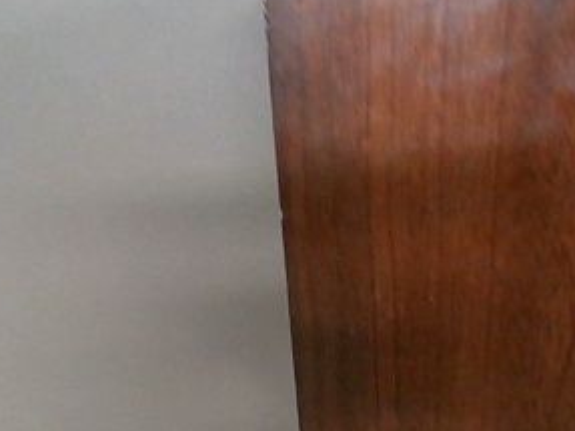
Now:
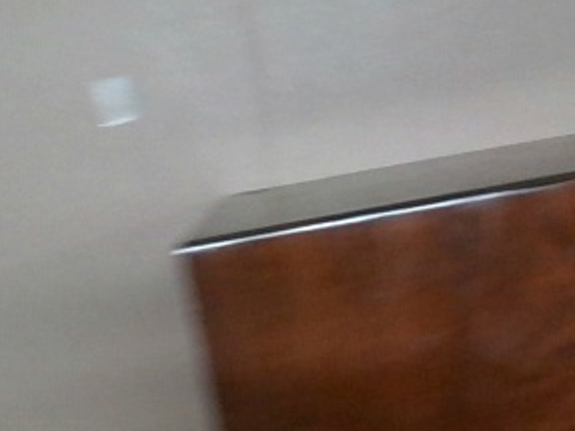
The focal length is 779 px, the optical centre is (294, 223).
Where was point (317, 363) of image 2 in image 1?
[384, 74]
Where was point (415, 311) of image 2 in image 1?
[492, 29]
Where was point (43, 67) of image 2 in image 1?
out of view
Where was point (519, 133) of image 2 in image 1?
out of view
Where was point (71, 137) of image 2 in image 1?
out of view
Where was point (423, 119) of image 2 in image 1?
out of view
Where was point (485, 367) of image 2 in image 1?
[557, 98]
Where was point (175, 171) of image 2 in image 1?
out of view
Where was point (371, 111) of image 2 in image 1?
out of view
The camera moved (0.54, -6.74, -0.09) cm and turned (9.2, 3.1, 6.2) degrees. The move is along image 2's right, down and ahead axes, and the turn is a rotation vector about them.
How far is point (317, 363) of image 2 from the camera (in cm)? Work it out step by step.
Match in image 1: (384, 74)
Lens distortion: small
With the camera's turn undone = (384, 74) rotated by (-9.2, -3.1, -6.2) degrees = (331, 195)
Disparity in y = 195 - 363 = -168 px
Pixels from centre = 195 - 223 = -28 px
Depth = (focal length * move down - pixels from centre * move ahead) / disparity = (779 * (-6.74) - (-28) * (-0.09)) / (-168) = (-5250.46 - 2.52) / (-168) = -5252.98 / (-168) = 31.3 cm
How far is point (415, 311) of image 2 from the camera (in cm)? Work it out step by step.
Match in image 1: (492, 29)
Lens distortion: small
With the camera's turn undone = (492, 29) rotated by (-9.2, -3.1, -6.2) degrees = (428, 142)
Disparity in y = 142 - 311 = -169 px
Pixels from centre = 142 - 223 = -81 px
Depth = (focal length * move down - pixels from centre * move ahead) / disparity = (779 * (-6.74) - (-81) * (-0.09)) / (-169) = (-5250.46 - 7.29) / (-169) = -5257.75 / (-169) = 31.1 cm
